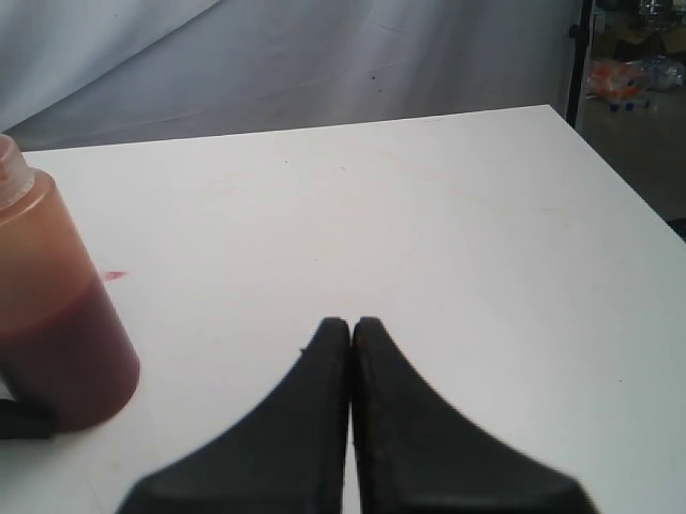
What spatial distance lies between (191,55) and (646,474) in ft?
3.47

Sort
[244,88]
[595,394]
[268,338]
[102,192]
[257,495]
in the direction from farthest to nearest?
[244,88] > [102,192] > [268,338] > [595,394] > [257,495]

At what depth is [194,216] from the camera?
0.53 m

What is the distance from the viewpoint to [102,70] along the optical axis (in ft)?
3.60

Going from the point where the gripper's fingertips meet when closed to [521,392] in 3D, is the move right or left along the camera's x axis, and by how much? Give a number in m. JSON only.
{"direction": "right", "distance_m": 0.109}

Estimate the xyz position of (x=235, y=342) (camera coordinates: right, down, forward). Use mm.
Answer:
(-77, 77, 381)

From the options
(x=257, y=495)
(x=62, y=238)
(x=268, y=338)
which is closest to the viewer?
(x=257, y=495)

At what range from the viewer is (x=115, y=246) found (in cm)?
49.3

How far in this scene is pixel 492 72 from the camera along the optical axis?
1.17 metres

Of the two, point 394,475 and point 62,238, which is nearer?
point 394,475

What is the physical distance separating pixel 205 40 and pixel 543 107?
0.70 meters

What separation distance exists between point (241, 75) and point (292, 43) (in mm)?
125

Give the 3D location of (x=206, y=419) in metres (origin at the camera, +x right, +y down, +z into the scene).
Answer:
(-0.084, 0.114, 0.329)

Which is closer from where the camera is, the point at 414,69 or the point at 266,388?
the point at 266,388

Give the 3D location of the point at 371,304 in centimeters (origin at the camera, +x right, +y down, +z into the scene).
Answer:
(2.2, 5.3, 40.2)

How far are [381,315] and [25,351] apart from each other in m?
0.23

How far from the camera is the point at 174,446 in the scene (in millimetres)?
315

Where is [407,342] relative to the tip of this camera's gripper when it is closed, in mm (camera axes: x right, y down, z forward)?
(44, 41, 249)

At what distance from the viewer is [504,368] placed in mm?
343

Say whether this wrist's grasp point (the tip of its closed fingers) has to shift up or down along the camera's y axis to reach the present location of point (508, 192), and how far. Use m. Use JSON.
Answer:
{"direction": "up", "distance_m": 0.076}

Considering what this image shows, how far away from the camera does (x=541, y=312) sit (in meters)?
0.38

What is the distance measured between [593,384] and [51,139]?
1207 mm

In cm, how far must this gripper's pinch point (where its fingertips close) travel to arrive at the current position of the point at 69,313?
21.5

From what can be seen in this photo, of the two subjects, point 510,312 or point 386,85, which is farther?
point 386,85

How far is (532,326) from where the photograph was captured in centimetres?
37.2

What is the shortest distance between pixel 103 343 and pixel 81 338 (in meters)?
0.01

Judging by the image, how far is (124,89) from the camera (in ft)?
3.65
